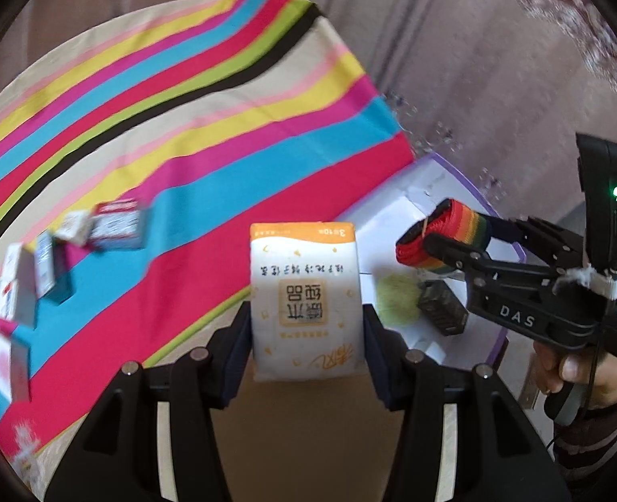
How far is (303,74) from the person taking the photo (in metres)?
0.338

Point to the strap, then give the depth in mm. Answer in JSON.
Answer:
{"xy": [446, 232], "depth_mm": 154}

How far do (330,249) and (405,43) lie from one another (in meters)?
0.978

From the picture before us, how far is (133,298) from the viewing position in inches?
6.68

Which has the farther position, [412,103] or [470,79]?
[412,103]

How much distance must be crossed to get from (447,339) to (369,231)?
216mm

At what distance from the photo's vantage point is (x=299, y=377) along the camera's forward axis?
0.312ft

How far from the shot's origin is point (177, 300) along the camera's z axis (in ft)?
0.580

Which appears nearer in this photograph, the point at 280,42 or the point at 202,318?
the point at 202,318

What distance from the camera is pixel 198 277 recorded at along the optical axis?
0.626 ft

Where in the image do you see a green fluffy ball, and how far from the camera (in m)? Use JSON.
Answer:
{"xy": [397, 303], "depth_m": 0.320}

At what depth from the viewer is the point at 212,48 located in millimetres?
339

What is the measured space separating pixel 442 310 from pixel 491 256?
16.5 cm

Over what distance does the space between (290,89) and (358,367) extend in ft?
1.331

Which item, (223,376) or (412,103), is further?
(412,103)

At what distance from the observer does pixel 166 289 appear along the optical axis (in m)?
0.176

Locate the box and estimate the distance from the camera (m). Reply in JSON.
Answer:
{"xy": [425, 182], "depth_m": 0.388}

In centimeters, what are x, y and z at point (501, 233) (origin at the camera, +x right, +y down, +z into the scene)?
(16.1, -1.4, 16.0)

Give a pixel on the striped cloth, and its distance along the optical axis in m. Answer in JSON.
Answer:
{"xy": [208, 126], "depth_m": 0.276}

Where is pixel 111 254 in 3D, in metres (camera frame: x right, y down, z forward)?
(-0.188, 0.005, 0.181)

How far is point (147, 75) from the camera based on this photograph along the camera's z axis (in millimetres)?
302
